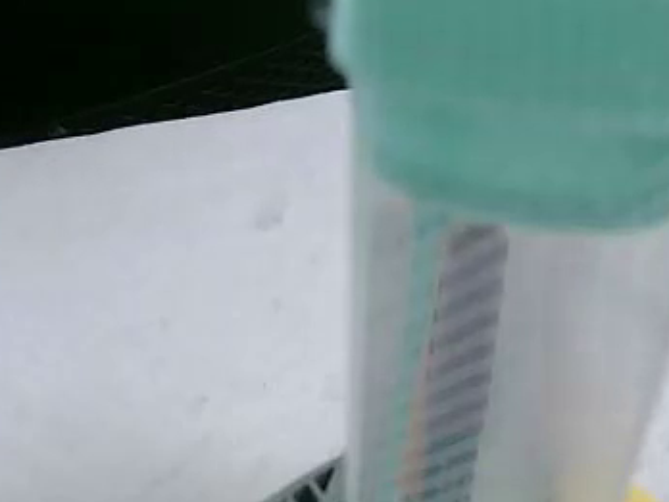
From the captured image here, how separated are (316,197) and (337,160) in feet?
0.099

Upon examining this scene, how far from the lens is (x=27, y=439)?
0.292 meters

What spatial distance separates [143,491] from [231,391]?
0.047 m

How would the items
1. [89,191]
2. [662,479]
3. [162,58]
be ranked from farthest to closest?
[162,58]
[89,191]
[662,479]

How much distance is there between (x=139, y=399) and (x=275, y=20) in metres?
0.427

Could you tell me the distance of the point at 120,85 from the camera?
659 millimetres

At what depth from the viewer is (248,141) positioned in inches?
17.03

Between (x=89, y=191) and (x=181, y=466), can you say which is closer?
(x=181, y=466)

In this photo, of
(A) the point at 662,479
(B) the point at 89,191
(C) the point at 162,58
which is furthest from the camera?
(C) the point at 162,58

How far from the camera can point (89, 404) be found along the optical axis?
0.993 ft

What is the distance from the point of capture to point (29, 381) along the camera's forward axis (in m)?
0.313

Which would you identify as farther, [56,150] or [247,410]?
[56,150]

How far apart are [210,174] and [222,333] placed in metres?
0.108

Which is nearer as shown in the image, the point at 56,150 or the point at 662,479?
the point at 662,479

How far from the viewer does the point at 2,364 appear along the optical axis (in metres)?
0.320

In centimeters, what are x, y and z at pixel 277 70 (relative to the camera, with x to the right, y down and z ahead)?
(-4.3, -14.0, 69.9)

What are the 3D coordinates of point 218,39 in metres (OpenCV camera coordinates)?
(-0.083, -0.153, 0.659)

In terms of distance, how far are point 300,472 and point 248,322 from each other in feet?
0.247

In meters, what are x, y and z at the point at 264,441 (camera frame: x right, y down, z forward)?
(-0.023, 0.063, 0.286)

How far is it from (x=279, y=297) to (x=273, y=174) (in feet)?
0.284

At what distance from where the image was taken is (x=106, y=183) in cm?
40.8

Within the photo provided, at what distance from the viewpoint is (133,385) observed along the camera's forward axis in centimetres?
30.9

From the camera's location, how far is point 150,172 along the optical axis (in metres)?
0.415
